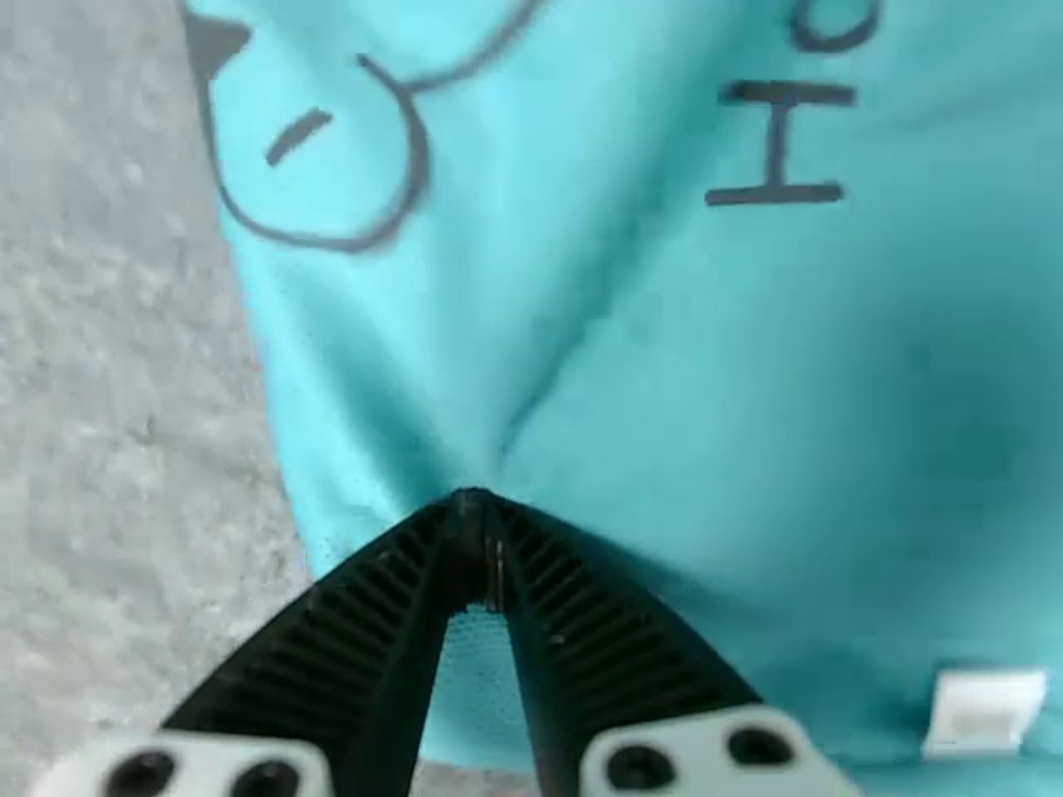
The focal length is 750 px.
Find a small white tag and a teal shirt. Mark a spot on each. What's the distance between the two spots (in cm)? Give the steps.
Small white tag: at (987, 708), depth ≈ 12.1 cm
Teal shirt: at (666, 334), depth ≈ 11.6 cm
Offset across the image ≈ 7.9 cm
Depth offset = 12.1 − 11.6 = 0.5 cm
Distance = √(offset across the image² + depth offset²) = √(7.9² + 0.5²) = 7.9 cm
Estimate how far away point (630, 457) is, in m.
0.12
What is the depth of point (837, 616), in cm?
12.1
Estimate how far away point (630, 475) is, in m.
0.12
